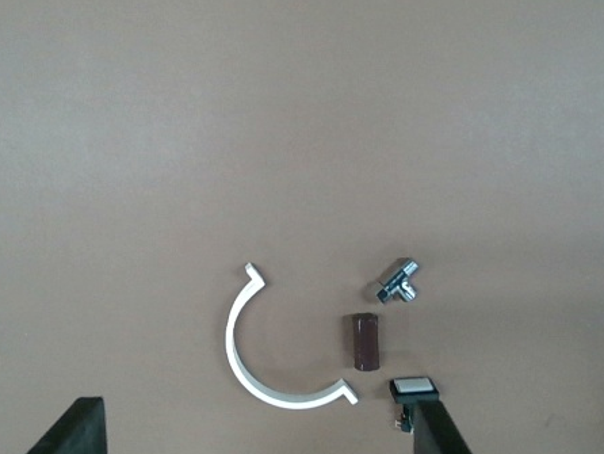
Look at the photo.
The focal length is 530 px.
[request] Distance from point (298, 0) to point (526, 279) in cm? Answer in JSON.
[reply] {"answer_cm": 41}
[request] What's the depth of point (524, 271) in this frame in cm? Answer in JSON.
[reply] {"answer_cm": 62}
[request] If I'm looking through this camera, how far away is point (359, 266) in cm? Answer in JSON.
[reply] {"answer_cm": 61}
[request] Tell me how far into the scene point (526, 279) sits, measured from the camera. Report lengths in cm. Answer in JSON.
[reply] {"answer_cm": 62}
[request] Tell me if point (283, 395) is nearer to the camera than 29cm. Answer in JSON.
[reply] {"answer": false}
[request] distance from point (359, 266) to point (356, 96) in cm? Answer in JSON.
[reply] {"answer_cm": 19}
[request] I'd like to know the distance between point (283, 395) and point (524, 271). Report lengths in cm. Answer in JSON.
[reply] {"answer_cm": 32}
